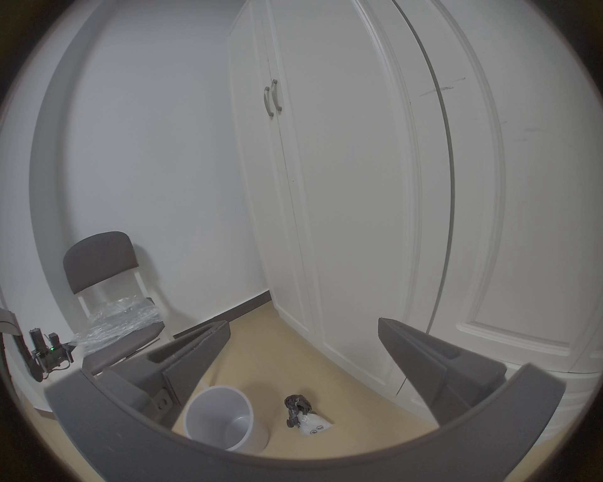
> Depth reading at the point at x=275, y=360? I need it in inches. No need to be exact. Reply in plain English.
Estimated at 27 inches.
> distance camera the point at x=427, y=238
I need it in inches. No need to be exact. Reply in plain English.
It's 9 inches away.
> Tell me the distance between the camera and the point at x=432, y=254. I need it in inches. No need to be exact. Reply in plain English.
9 inches, roughly.
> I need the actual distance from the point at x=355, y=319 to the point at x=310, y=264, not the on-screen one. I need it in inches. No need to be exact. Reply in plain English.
~9 inches
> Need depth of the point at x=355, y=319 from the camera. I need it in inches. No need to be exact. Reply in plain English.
It's roughly 17 inches from the lens.
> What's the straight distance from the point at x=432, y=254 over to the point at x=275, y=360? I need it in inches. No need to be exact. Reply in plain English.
My estimate is 33 inches.
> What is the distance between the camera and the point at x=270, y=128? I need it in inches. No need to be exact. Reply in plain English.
Its depth is about 18 inches.
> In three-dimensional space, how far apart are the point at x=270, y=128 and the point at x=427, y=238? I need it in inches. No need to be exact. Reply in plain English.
Roughly 20 inches in a straight line.
